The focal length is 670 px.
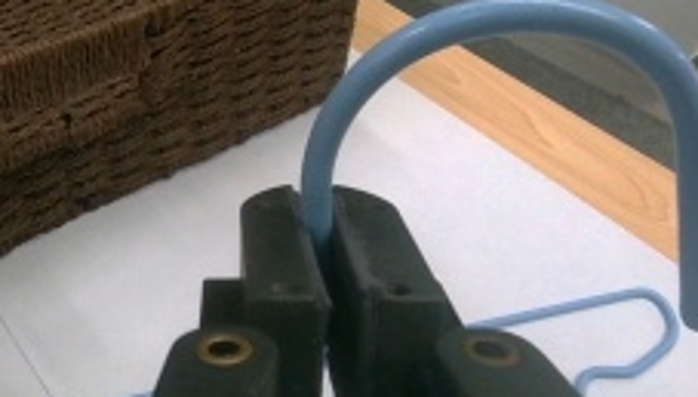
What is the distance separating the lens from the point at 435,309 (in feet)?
0.26

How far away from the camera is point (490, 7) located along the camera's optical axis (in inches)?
3.68

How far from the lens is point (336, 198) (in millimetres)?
121

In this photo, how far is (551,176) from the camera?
45.3 cm

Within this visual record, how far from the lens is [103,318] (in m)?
0.30

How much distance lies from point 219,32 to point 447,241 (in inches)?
6.37

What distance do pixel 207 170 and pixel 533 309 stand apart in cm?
18.8

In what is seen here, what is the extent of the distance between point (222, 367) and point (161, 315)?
254 millimetres

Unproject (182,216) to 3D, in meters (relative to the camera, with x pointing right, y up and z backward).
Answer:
(-0.089, -0.010, -0.351)

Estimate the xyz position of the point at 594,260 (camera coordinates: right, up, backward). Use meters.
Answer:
(0.129, -0.033, -0.378)

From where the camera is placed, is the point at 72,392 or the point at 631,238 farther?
the point at 631,238

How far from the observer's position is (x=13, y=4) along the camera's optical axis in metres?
0.46

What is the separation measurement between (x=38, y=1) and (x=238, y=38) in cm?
22.0

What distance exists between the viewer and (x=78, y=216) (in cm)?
33.8

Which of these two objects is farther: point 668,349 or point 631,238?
point 631,238

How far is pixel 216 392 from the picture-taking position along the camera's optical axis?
0.06 metres

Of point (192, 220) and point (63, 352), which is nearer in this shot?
point (63, 352)
